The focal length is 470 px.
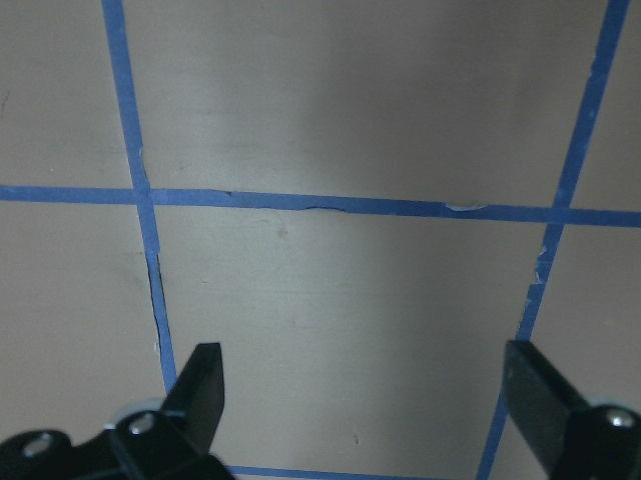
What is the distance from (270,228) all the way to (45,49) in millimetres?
149

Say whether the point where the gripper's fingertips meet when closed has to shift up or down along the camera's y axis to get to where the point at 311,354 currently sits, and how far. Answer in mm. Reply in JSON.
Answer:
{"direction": "down", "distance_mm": 41}

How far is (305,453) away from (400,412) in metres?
0.085

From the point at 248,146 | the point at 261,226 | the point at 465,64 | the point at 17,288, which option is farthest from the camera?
the point at 17,288

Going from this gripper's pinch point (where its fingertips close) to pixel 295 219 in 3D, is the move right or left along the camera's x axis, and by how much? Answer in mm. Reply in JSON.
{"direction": "left", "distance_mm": 31}

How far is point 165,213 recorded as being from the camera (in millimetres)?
278

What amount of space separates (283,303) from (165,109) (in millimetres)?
136

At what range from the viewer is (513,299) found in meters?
0.293

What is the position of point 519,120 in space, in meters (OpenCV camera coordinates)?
(0.099, -0.062, 0.244)

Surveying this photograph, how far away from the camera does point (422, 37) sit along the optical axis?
228 mm

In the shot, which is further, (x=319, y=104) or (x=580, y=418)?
(x=319, y=104)

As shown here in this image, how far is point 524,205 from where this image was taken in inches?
10.42

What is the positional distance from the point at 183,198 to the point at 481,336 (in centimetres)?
20.7

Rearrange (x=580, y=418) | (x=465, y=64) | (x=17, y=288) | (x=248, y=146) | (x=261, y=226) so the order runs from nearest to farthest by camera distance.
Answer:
(x=580, y=418) < (x=465, y=64) < (x=248, y=146) < (x=261, y=226) < (x=17, y=288)

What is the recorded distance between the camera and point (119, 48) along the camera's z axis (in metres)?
0.237

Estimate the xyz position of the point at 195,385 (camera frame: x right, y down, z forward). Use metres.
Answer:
(-0.033, 0.037, 0.117)

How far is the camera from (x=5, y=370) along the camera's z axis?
13.46 inches

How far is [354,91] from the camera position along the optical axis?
24.1 cm

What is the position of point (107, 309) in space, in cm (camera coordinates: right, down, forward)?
(-14.7, 4.7, 31.2)

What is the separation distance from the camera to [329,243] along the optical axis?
11.08 inches

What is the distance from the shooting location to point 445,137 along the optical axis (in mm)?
249

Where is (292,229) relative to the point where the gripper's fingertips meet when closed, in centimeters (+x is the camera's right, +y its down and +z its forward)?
(-3.3, -4.4, 11.9)

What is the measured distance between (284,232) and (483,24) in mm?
152

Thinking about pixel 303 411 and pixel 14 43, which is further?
pixel 303 411

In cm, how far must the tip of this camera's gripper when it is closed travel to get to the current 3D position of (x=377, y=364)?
17.0

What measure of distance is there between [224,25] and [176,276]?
0.501ft

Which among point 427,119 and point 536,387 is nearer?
point 536,387
